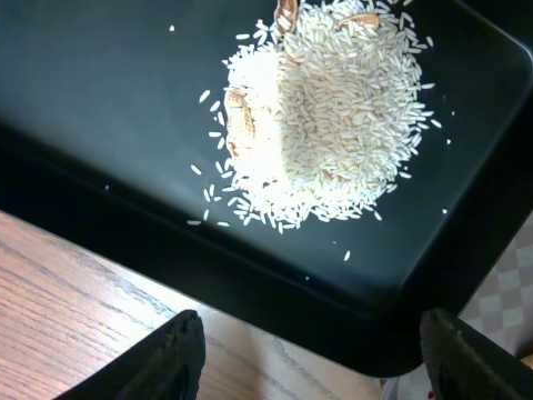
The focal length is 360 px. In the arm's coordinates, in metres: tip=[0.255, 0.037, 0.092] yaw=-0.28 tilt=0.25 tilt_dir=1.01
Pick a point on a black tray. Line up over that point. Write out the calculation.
Black tray: pixel (37, 170)
Going straight down, the gripper lands at: (294, 223)
Offset right in the image ≈ -0.126 m
Offset up in the image ≈ 0.028 m
Image right, in the arm's axes = (cos(yaw), sin(yaw)) = (cos(-0.28), sin(-0.28)) = (0.961, -0.276)
Image up, in the arm's axes = (-sin(yaw), cos(yaw)) = (0.276, 0.961)
Move = offset right × image right + offset up × image up = -0.126 × (0.961, -0.276) + 0.028 × (0.276, 0.961) = (-0.113, 0.062) m
Target = tip + move = (0.255, 0.037) + (-0.113, 0.062) = (0.142, 0.099) m
Distance to move = √((-0.113)² + 0.062²) = 0.129 m
Lined up before moving (within 0.02 m)? 0.129 ≥ 0.02, so no
